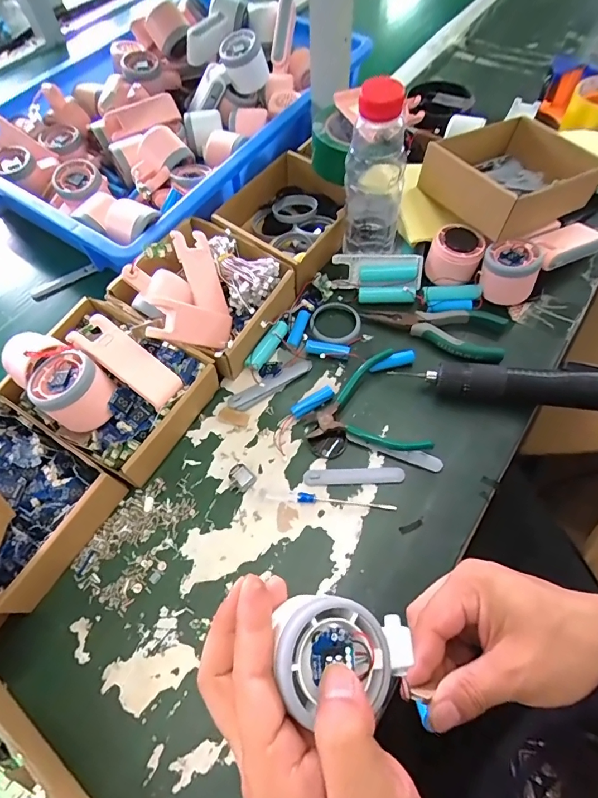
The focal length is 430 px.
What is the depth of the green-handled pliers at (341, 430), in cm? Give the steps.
Edge pixels: (308, 441), (430, 441)
Actual span across the view ~ 12.6 cm
Span in pixels = 430 - 308 = 122 px
Distance from the camera = focal length * actual span / span in pixels = 430 * 12.6 / 122 = 44.4 cm
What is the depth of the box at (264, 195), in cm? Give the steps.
Edge pixels: (250, 181), (334, 254)
Actual span across the view ~ 14.3 cm
Span in pixels = sqrt((334 - 250)**2 + (254 - 181)**2) = 111 px
Distance from the camera = focal length * actual span / span in pixels = 430 * 14.3 / 111 = 55.4 cm
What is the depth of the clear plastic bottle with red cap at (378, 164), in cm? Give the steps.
Edge pixels: (381, 75), (370, 254)
Actual span across the view ~ 19.6 cm
Span in pixels = sqrt((381 - 370)**2 + (254 - 75)**2) = 179 px
Distance from the camera = focal length * actual span / span in pixels = 430 * 19.6 / 179 = 47.1 cm
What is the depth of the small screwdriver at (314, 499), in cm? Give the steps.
Edge pixels: (260, 495), (395, 506)
Actual span across the view ~ 12.7 cm
Span in pixels = sqrt((395 - 260)**2 + (506 - 495)**2) = 135 px
Distance from the camera = focal length * actual span / span in pixels = 430 * 12.7 / 135 = 40.5 cm
